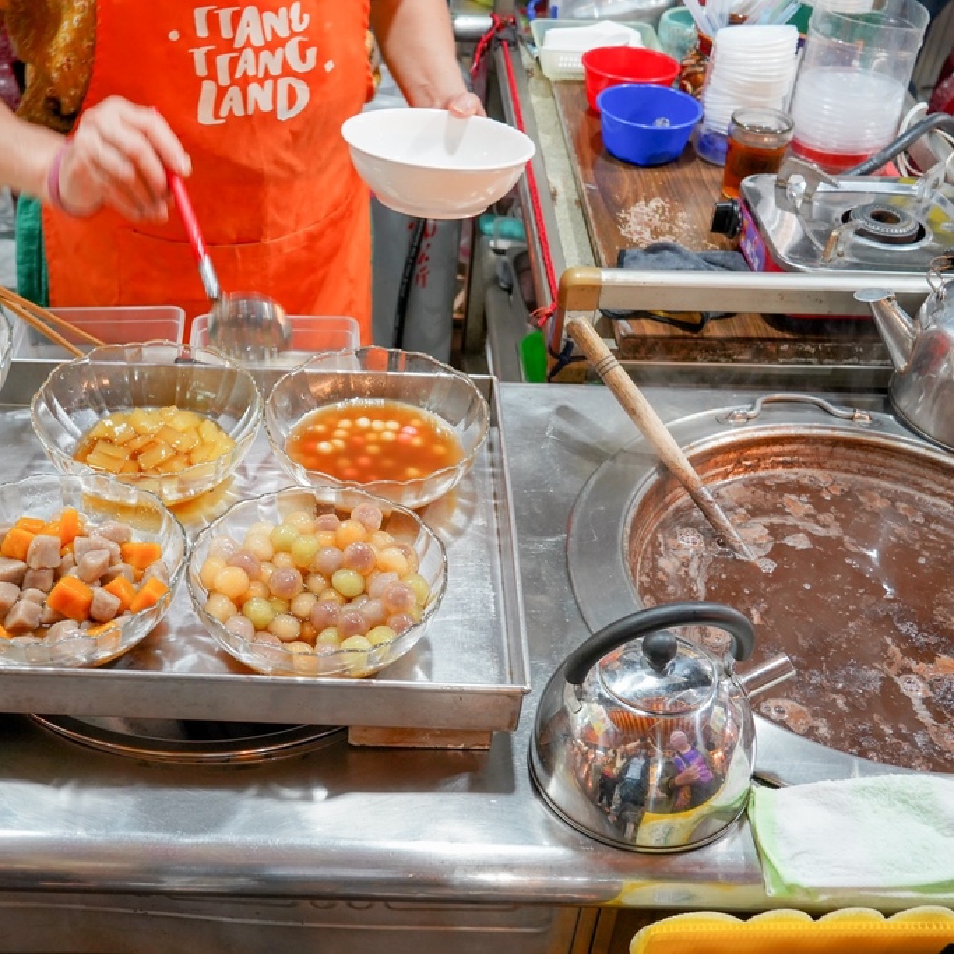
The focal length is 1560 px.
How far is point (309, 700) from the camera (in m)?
1.134
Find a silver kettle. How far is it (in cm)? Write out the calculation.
Position in the image: (651, 731)
Edges: (588, 834), (722, 605)
Size in the image = √((722 - 588)² + (834 - 605)²) = 265 px
Real size ≈ 19.0 cm
Depth = focal length · real size / size in the image = 1560 · 19.0 / 265 = 111.8 cm
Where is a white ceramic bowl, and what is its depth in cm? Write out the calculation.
Position in the image: (436, 161)
Edges: (348, 147), (524, 168)
Size in the image = √((524 - 348)² + (168 - 147)²) = 177 px
Real size ≈ 17.2 cm
Depth = focal length · real size / size in the image = 1560 · 17.2 / 177 = 151.6 cm
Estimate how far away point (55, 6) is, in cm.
147.7
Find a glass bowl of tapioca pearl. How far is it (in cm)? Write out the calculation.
Position in the image: (319, 583)
Edges: (190, 583), (444, 580)
Size in the image = √((444 - 190)² + (583 - 580)²) = 254 px
Real size ≈ 19.6 cm
Depth = focal length · real size / size in the image = 1560 · 19.6 / 254 = 120.4 cm
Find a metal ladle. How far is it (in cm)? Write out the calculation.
Position in the image: (235, 309)
Edges: (168, 173), (268, 359)
Size in the image = √((268 - 168)² + (359 - 173)²) = 211 px
Real size ≈ 20.0 cm
Depth = focal length · real size / size in the image = 1560 · 20.0 / 211 = 147.9 cm
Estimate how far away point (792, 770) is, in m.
1.186
